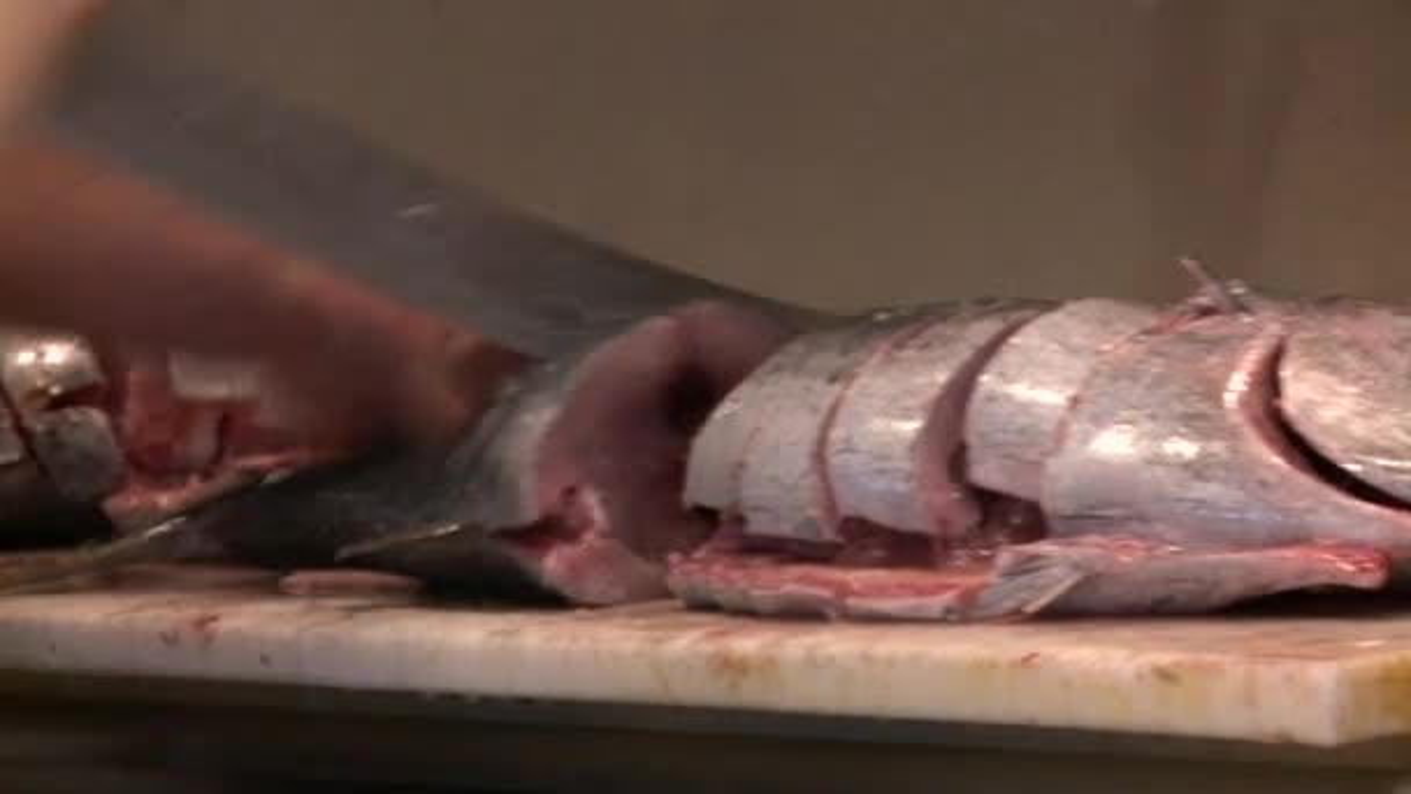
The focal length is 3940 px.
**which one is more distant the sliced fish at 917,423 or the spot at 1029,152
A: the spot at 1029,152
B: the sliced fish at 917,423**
A

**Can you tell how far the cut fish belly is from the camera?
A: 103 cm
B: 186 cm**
B

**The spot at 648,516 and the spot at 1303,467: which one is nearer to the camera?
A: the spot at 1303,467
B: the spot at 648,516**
A

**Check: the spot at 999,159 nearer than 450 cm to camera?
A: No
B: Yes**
B

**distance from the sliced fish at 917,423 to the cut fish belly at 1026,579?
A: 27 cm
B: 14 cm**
B

